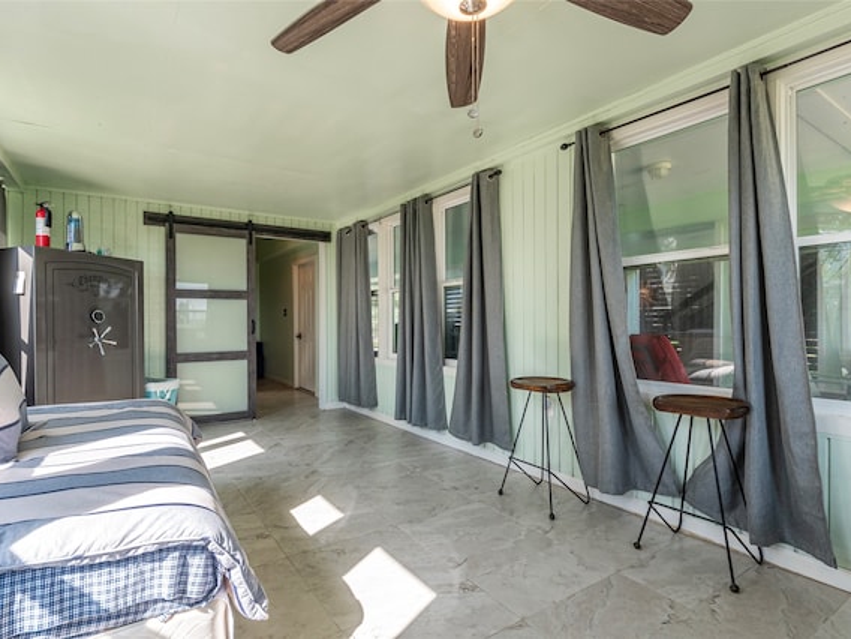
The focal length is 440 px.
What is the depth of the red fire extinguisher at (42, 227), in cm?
363.1
